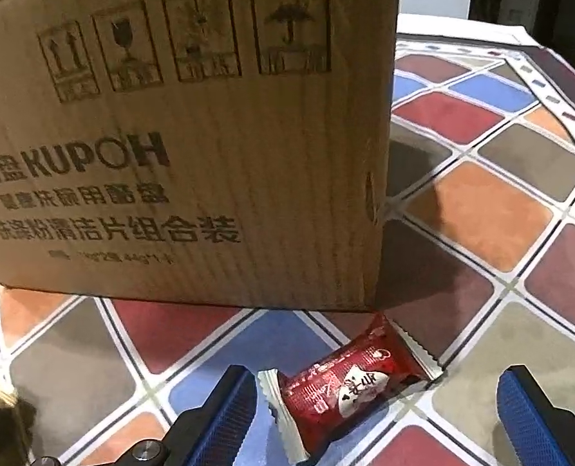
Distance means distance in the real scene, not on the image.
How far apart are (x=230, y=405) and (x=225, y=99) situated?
8.0cm

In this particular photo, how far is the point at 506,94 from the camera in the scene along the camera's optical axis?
30.9 centimetres

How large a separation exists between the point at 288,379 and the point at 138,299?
9.3 centimetres

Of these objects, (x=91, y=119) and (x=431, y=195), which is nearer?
(x=91, y=119)

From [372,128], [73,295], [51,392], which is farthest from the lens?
[73,295]

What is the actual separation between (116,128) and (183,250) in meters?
0.057

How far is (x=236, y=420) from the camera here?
0.330 ft

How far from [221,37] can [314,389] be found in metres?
0.115

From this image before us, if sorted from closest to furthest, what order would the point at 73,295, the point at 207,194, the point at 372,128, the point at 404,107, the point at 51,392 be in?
1. the point at 372,128
2. the point at 207,194
3. the point at 51,392
4. the point at 73,295
5. the point at 404,107

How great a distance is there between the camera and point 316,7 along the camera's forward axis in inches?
3.09

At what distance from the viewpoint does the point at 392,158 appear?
0.818 feet

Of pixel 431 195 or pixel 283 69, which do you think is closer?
pixel 283 69

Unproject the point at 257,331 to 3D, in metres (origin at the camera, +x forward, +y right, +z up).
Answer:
(0.172, -0.014, -0.043)

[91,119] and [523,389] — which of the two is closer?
[523,389]

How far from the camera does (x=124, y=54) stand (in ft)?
0.304

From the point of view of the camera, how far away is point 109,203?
0.450ft

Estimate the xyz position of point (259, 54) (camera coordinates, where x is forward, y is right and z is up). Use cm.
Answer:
(8.9, -0.8, 4.3)

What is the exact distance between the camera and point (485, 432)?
124mm

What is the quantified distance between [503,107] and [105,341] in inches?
13.25

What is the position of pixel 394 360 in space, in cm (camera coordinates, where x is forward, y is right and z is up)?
(13.4, 3.8, -4.6)

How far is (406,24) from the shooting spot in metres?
0.473

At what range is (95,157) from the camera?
0.121 m

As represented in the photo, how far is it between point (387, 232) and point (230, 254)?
9.2cm
